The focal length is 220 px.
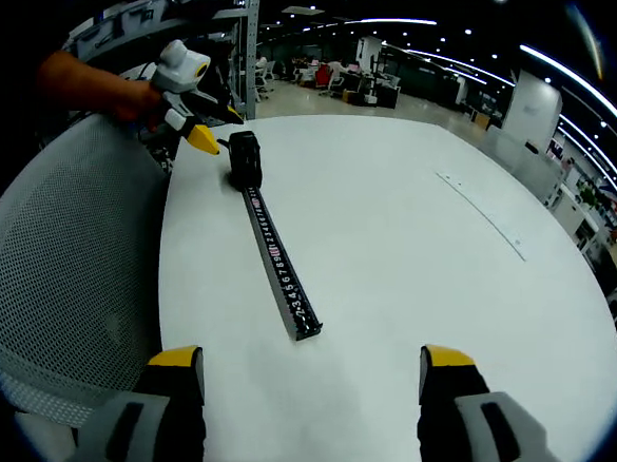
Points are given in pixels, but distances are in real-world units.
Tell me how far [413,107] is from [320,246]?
570.6 cm

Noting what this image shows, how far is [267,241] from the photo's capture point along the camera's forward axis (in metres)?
0.261

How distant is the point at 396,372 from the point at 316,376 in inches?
2.96

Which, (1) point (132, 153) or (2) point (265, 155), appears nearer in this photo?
(1) point (132, 153)

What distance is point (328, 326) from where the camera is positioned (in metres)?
0.200

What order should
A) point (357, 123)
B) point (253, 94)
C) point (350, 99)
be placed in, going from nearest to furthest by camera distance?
point (357, 123) → point (253, 94) → point (350, 99)

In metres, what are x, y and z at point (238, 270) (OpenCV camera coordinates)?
(-0.078, 0.044, 0.239)

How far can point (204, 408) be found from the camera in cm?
12.9

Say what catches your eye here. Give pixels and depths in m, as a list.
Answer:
- blade [277,264]: 0.236 m

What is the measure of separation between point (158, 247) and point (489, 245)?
22.01 inches

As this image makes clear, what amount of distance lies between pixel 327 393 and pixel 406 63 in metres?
6.730

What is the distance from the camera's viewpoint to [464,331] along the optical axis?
0.193 metres

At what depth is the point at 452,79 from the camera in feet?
13.810

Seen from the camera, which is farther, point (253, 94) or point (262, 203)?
point (253, 94)

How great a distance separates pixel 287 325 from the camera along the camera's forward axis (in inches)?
7.73

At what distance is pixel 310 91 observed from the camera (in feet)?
14.855

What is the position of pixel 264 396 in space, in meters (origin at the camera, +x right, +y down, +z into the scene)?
(-0.039, 0.138, 0.147)

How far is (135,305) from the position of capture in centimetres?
18.4
